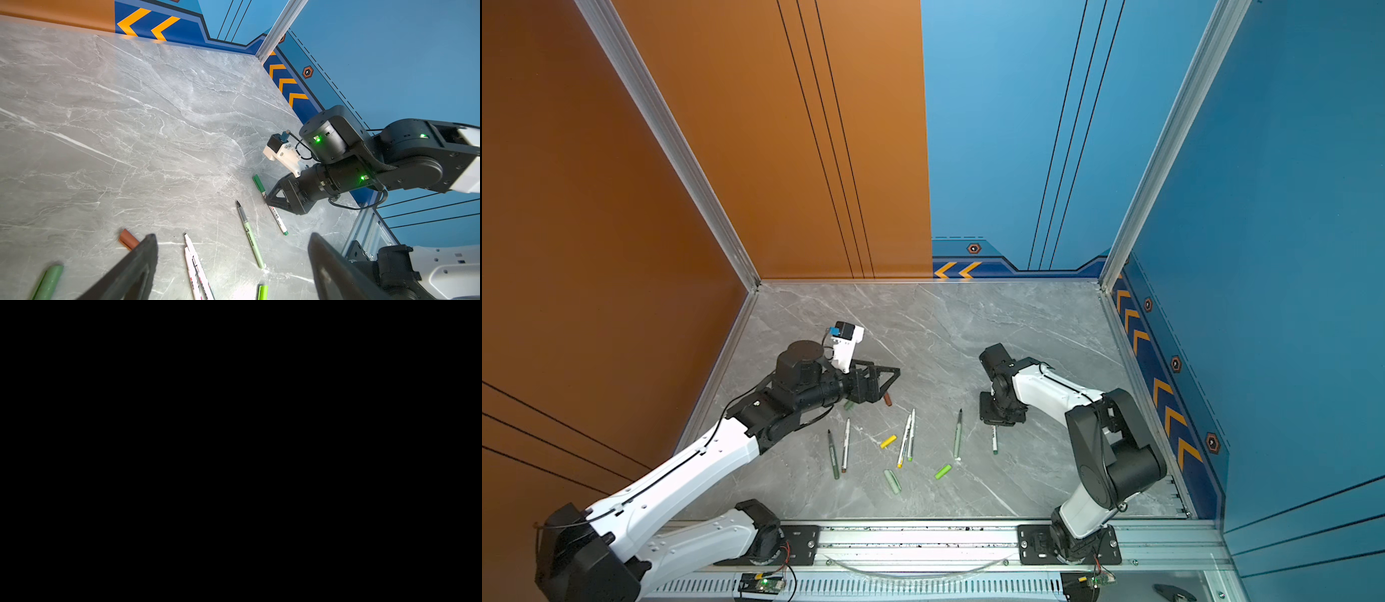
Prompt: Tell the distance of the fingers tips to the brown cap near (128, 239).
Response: Measured at the fingertips, my distance to the brown cap near (128, 239) is 215 mm.

